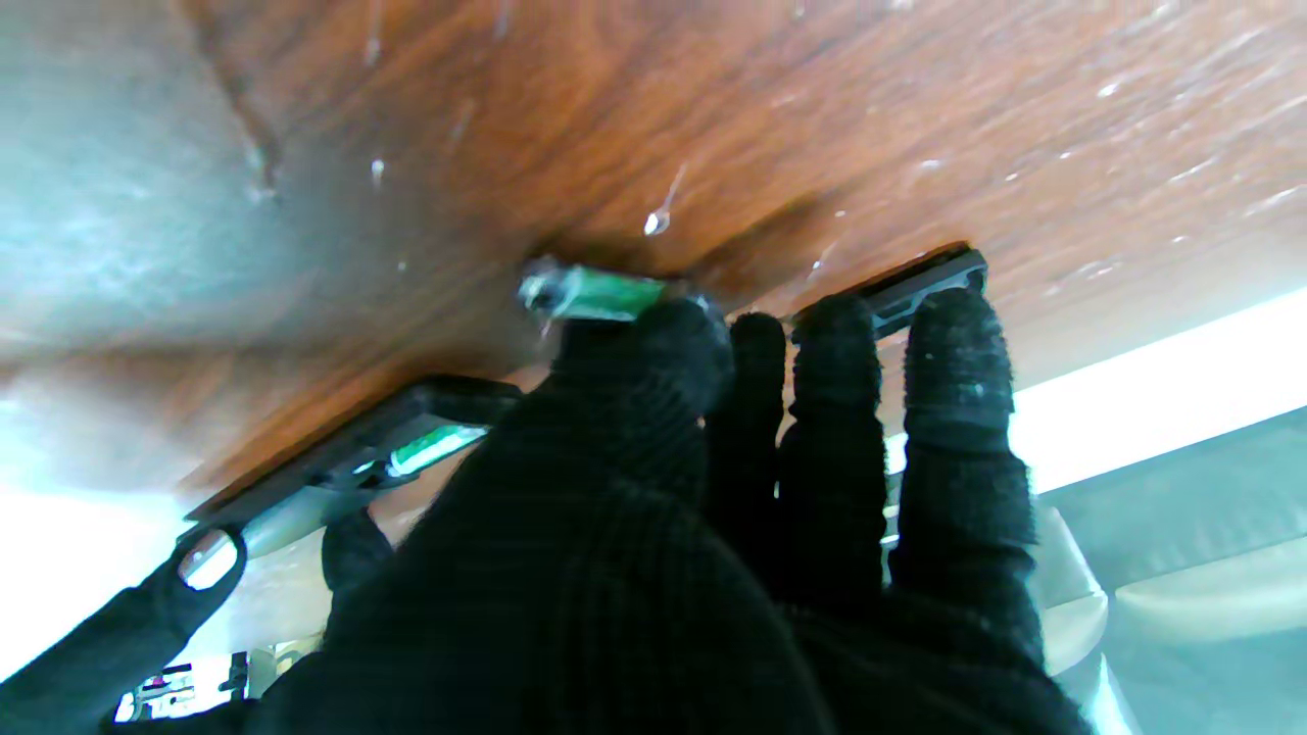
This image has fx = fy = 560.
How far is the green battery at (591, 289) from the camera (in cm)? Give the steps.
True span ≈ 1.0 cm
Edge pixels: (586, 319), (596, 270)
Span in pixels = sqrt((596 - 586)^2 + (319 - 270)^2) = 50 px
Depth = focal length * true span / span in pixels = 560 * 1.0 / 50 = 11.2 cm
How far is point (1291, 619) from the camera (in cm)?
36.0
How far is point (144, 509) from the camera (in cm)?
17.4
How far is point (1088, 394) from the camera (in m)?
0.430
